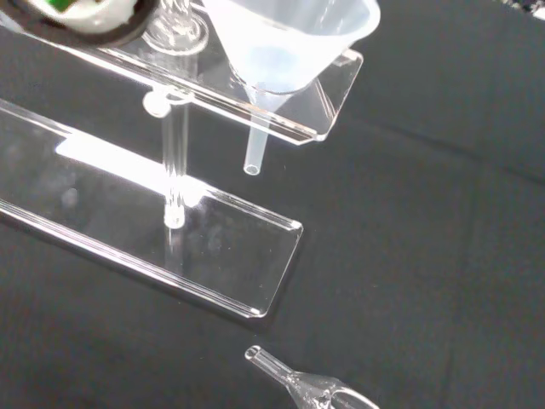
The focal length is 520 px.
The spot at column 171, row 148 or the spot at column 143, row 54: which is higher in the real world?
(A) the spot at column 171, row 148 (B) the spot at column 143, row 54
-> (B) the spot at column 143, row 54
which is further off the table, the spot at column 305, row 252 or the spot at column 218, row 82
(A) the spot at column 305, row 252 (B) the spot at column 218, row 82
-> (B) the spot at column 218, row 82
